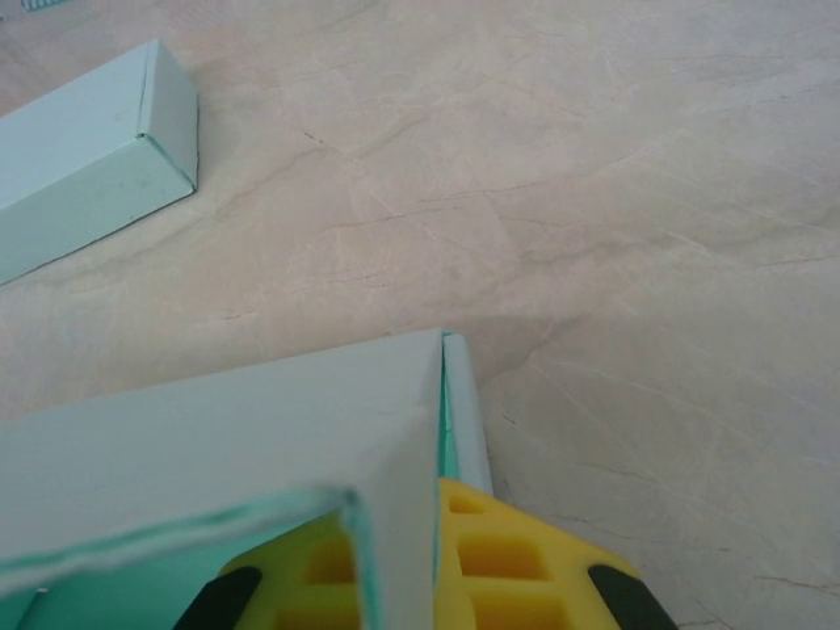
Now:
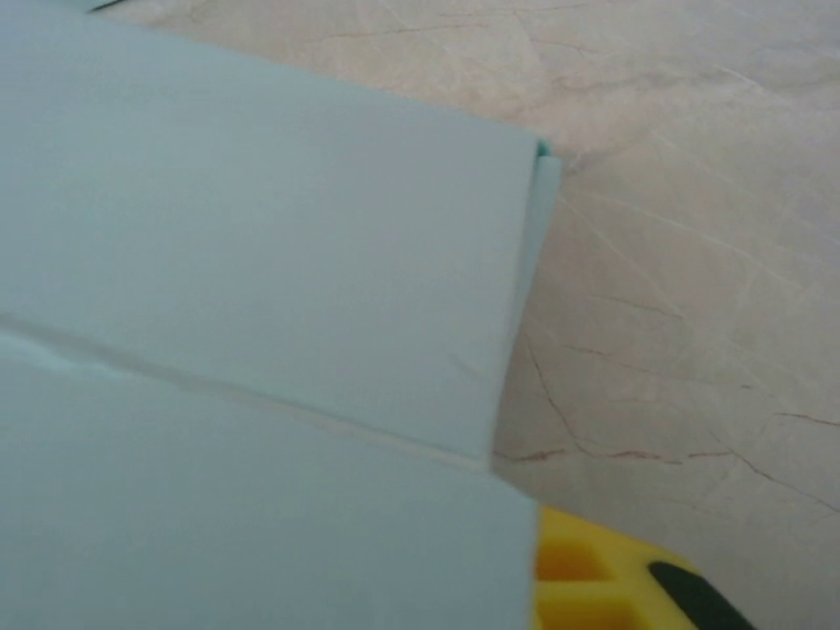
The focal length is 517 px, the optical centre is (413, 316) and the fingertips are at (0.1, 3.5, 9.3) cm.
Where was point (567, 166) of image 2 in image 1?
[539, 337]
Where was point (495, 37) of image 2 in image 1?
[469, 217]
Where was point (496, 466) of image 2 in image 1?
out of view
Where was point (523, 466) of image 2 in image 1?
out of view
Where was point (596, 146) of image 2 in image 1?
[564, 315]
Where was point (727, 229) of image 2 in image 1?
[689, 389]
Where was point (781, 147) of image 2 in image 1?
[729, 305]
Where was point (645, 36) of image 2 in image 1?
[597, 207]
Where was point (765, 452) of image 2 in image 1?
[749, 618]
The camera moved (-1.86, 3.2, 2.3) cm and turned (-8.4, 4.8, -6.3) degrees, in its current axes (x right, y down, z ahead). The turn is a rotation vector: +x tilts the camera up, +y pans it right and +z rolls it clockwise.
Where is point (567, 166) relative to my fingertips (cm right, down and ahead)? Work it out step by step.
In image 1: (539, 337)
Lens distortion: small
With the camera's turn undone = (539, 337) rotated by (8.4, -4.8, 6.3) degrees = (495, 273)
Parallax in y = 273 − 166 = 107 px
Pixels from centre = 273 − 316 = -43 px
Depth = (focal length × move down − pixels from centre × move ahead) ÷ parallax = (517 × 3.2 − (-43) × 2.3) ÷ 107 = (1654.4 − (-98.9)) ÷ 107 = 1753.3 ÷ 107 = 16.4 cm
Right of the camera = (x − centre x) × depth ÷ focal length = (567 − 413) × 16.4 ÷ 517 = 4.9 cm
Down from the camera = (y − centre y) × depth ÷ focal length = (166 − 316) × 16.4 ÷ 517 = -4.8 cm
From the fingertips = (right, down, depth) − fingertips = (4.9, -4.8, 16.4) − (0.1, 3.5, 9.3) = (4.8, -8.3, 7.1) cm
Between the fingers? no
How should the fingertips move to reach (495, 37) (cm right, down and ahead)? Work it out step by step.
In image 1: (469, 217)
Lens distortion: small
With the camera's turn undone = (469, 217) rotated by (8.4, -4.8, 6.3) degrees = (442, 141)
Parallax in y = 141 − 37 = 104 px
Pixels from centre = 141 − 316 = -175 px
Depth = (focal length × move down − pixels from centre × move ahead) ÷ parallax = (517 × 3.2 − (-175) × 2.3) ÷ 104 = (1654.4 − (-402.5)) ÷ 104 = 2056.9 ÷ 104 = 19.8 cm
Right of the camera = (x − centre x) × depth ÷ focal length = (495 − 413) × 19.8 ÷ 517 = 3.1 cm
Down from the camera = (y − centre y) × depth ÷ focal length = (37 − 316) × 19.8 ÷ 517 = -10.7 cm
From the fingertips = (right, down, depth) − fingertips = (3.1, -10.7, 19.8) − (0.1, 3.5, 9.3) = (3.0, -14.2, 10.5) cm
Between the fingers? no
